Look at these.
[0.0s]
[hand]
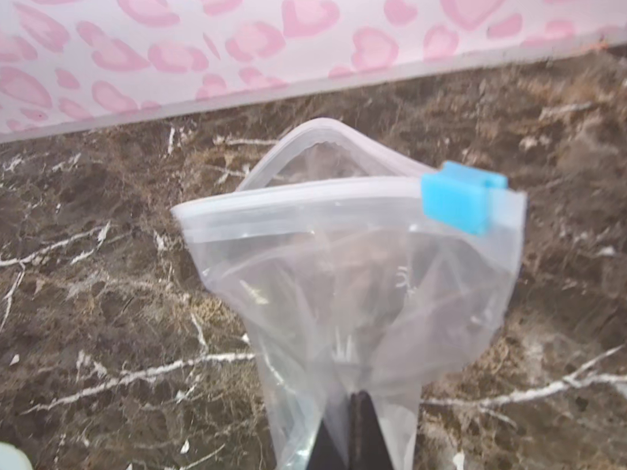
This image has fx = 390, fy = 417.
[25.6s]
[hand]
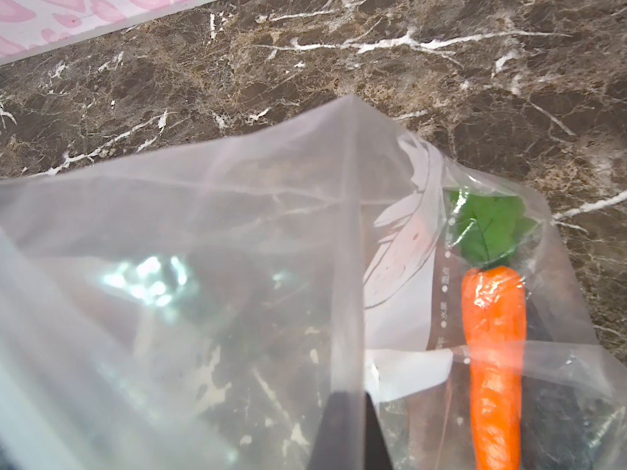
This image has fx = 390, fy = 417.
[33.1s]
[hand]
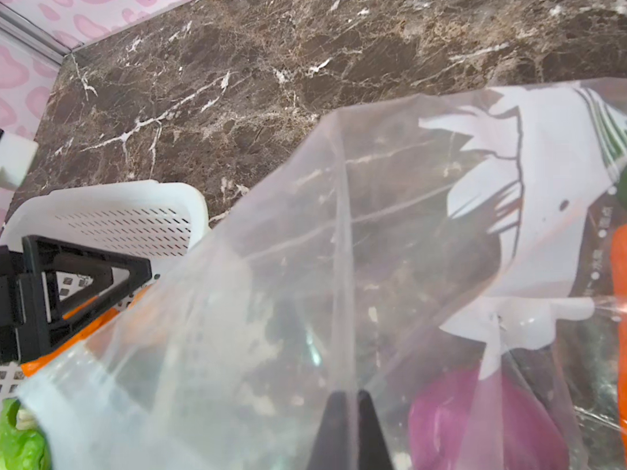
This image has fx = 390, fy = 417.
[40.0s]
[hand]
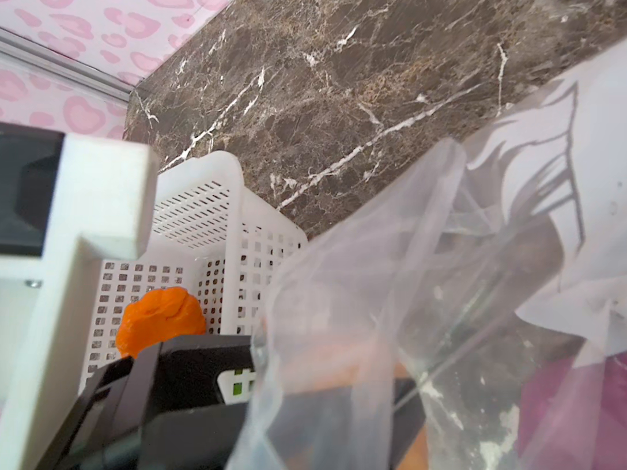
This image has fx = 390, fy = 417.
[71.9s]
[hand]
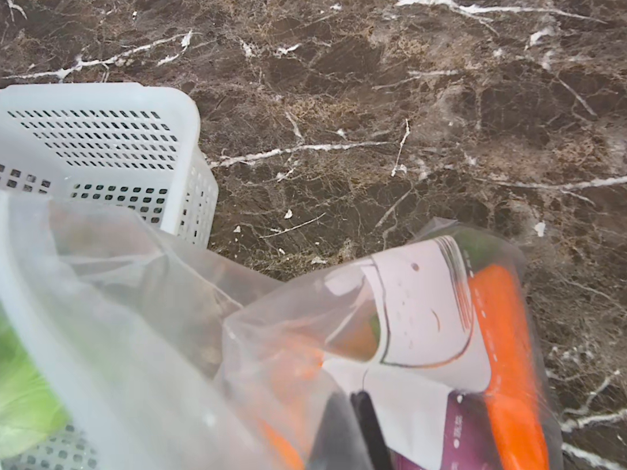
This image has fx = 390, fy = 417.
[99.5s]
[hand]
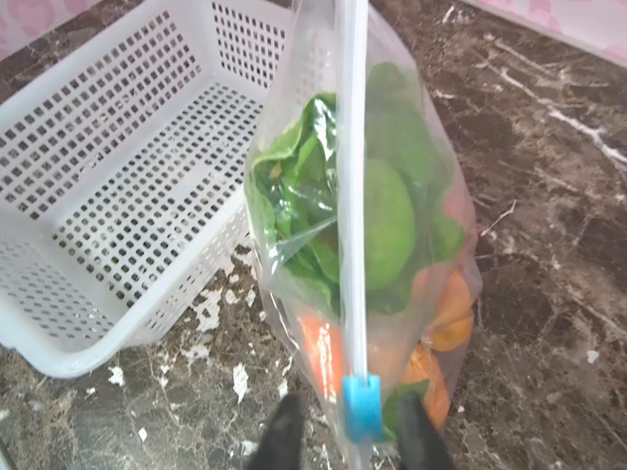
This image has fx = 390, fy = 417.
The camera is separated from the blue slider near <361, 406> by 11 centimetres.
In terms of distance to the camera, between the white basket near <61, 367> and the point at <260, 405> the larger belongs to the point at <260, 405>.
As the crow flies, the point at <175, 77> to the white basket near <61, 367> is 34 centimetres.
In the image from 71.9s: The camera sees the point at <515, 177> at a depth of 31 centimetres.
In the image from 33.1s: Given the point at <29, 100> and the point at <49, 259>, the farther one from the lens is the point at <29, 100>.
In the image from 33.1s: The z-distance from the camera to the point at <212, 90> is 47 centimetres.
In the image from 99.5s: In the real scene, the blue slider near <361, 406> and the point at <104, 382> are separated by 33 centimetres, point to point.
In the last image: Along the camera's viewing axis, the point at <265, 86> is 47 centimetres out.
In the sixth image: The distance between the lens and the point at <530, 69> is 46 centimetres.
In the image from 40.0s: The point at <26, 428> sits 10 centimetres from the camera.
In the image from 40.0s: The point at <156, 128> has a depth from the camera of 65 centimetres.
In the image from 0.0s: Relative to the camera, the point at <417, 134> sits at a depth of 39 centimetres.
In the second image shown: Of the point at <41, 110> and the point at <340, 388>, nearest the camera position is the point at <340, 388>.
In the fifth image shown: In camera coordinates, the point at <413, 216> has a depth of 33 centimetres.
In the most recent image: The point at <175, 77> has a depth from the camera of 48 centimetres.
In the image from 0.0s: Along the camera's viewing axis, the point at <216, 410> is 35 centimetres out.
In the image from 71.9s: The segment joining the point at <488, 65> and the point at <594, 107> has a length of 10 centimetres.
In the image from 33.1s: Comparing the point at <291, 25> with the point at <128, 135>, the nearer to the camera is the point at <291, 25>.
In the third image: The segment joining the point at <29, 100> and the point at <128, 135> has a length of 35 centimetres.
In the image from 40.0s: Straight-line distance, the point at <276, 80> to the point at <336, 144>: 14 centimetres.
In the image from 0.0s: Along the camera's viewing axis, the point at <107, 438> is 38 centimetres out.
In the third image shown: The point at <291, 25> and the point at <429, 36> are 17 centimetres apart.
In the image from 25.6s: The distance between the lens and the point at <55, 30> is 61 centimetres.
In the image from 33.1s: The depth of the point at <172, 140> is 48 centimetres.
